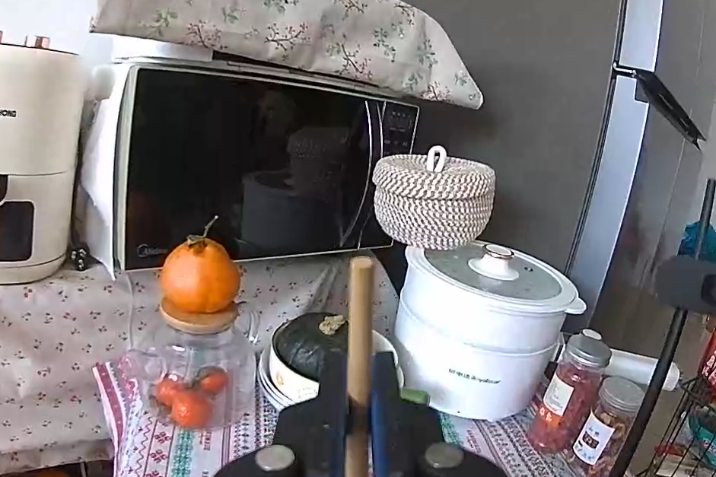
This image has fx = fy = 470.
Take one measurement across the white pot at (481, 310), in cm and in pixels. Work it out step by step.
Physical size ≈ 21.7 cm
Edge pixels: (474, 417), (500, 247)
Size in pixels = sqrt((500 - 474)^2 + (417 - 247)^2) = 172 px
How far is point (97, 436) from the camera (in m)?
0.543
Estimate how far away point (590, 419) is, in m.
0.472
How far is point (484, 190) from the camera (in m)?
0.583
